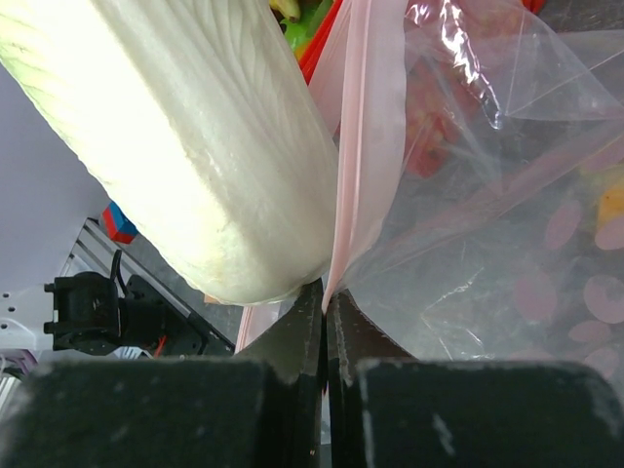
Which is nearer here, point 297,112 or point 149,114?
point 149,114

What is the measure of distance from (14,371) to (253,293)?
0.862 m

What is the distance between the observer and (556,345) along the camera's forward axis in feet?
1.040

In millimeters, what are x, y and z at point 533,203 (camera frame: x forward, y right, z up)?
(333, 180, 25)

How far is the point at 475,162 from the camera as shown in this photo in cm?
33.2

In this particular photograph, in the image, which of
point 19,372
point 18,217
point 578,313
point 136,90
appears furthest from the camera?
point 19,372

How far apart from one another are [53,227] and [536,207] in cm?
76.8

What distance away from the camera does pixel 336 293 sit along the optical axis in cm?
12.0

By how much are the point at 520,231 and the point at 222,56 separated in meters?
0.306

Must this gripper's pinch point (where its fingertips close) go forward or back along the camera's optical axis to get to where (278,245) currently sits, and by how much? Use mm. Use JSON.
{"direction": "back", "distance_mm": 36}

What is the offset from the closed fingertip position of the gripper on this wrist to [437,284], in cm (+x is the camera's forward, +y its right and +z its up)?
(22.0, 10.7, -2.7)

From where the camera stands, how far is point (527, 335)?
32.7cm

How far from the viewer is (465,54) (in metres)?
0.320

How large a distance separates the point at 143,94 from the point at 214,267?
0.045 metres

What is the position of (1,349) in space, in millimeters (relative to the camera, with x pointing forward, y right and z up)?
(457, -329, -123)

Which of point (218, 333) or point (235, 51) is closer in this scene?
point (235, 51)

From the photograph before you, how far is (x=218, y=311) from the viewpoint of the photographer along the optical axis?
54.8 cm

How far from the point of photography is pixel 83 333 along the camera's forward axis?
1.562 ft

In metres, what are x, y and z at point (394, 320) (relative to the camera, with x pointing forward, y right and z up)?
(0.387, 0.077, -0.080)

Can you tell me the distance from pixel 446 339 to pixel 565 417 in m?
0.353

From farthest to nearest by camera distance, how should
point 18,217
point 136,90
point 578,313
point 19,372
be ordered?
1. point 19,372
2. point 18,217
3. point 578,313
4. point 136,90

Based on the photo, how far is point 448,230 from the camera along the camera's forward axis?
0.353 metres

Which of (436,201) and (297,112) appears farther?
(436,201)

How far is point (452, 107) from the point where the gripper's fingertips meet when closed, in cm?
23.3

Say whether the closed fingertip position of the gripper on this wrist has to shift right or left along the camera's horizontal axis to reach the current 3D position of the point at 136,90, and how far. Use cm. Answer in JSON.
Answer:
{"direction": "left", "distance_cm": 4.3}

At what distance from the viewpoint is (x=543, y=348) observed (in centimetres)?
32.0
